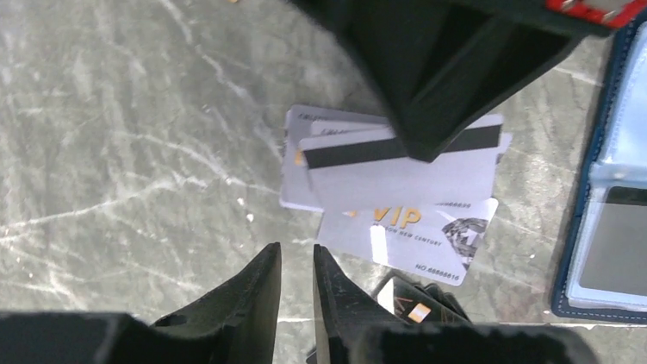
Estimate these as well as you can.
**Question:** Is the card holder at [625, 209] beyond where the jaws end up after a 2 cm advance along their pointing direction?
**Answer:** yes

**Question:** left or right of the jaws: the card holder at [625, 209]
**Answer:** The answer is right.

